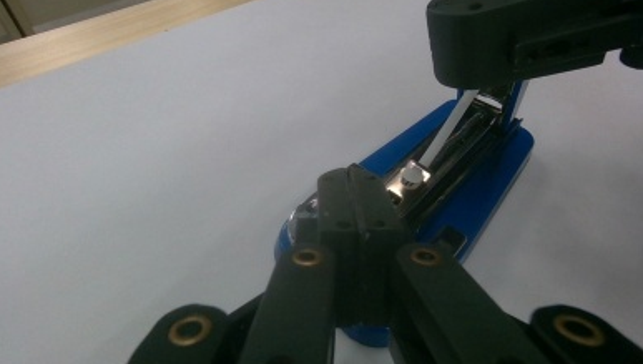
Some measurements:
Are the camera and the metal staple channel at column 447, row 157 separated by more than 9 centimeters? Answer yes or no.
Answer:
yes
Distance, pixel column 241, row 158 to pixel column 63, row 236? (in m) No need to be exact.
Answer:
0.08
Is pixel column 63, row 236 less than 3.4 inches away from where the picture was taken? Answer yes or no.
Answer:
no
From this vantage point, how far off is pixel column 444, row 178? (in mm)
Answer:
133
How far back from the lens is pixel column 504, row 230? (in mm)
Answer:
152
